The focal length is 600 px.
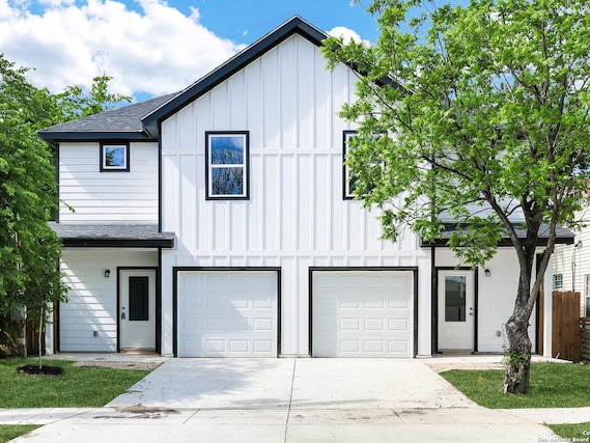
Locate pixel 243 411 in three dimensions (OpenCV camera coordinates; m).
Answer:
(-0.81, 2.98, 9.41)

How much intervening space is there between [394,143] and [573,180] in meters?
3.00

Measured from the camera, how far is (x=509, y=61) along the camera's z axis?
9401 mm

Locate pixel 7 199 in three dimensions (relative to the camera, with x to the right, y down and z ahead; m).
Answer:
(-5.55, -0.42, 11.57)

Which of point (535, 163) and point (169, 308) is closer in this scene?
point (535, 163)

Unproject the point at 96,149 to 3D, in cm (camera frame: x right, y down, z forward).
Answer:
(-525, -190, 1589)

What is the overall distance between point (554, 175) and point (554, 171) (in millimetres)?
69

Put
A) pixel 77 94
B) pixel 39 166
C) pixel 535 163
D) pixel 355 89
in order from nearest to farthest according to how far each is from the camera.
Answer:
pixel 535 163
pixel 39 166
pixel 355 89
pixel 77 94

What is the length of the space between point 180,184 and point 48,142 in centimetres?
445

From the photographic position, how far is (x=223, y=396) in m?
10.6

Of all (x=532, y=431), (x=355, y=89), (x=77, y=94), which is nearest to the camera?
(x=532, y=431)

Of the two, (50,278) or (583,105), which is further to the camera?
(50,278)

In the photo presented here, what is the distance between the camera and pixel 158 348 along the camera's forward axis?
15.3 metres

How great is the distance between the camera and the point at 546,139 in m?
9.86

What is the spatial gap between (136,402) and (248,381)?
2.48 meters

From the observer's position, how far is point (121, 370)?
1254 cm

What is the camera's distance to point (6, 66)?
29019 mm

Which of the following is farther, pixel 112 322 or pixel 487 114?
pixel 112 322

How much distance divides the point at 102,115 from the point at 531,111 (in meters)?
12.3

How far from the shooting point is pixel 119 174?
51.8 ft

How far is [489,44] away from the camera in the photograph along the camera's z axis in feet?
31.2

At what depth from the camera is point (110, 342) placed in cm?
1547

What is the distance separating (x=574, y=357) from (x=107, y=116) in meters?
13.9
